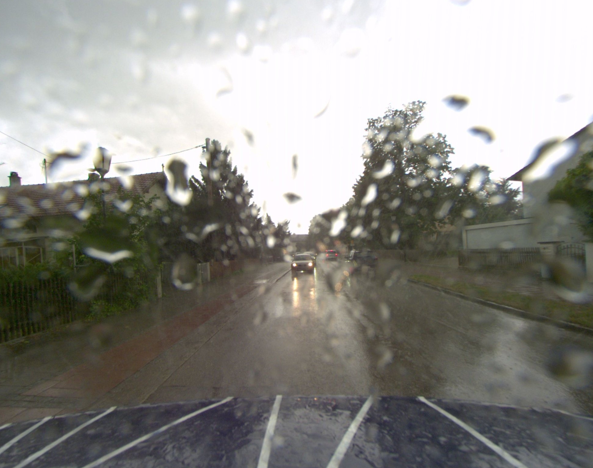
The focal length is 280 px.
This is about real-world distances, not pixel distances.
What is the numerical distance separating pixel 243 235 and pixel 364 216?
56.9ft

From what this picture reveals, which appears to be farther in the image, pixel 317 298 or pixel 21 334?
pixel 317 298

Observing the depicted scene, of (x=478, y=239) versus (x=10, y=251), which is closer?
(x=10, y=251)

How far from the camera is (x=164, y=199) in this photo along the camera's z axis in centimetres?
2038

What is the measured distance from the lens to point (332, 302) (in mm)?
8895

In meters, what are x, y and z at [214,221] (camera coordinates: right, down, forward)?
(-4.61, -0.64, 15.31)

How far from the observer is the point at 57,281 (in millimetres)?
7020

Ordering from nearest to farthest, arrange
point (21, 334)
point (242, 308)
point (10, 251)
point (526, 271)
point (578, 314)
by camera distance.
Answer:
point (21, 334), point (578, 314), point (242, 308), point (526, 271), point (10, 251)

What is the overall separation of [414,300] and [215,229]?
34.3ft

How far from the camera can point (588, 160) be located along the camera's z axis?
9.56 metres

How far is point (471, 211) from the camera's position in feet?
84.6

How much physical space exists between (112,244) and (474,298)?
10.5m

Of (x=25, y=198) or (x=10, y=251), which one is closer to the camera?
(x=10, y=251)

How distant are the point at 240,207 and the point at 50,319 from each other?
60.3 feet

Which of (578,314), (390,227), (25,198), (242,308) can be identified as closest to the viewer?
(578,314)

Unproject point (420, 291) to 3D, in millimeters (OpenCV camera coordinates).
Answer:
(4802, 2262, 10929)

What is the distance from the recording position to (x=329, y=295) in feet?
34.1

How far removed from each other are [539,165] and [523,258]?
1831 cm

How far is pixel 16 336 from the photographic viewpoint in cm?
438

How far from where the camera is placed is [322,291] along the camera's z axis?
10.9m

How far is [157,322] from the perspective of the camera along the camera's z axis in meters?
6.34

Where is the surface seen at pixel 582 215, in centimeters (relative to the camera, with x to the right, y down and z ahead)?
(878, -52, 919)

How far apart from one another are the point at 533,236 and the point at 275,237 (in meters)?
39.8
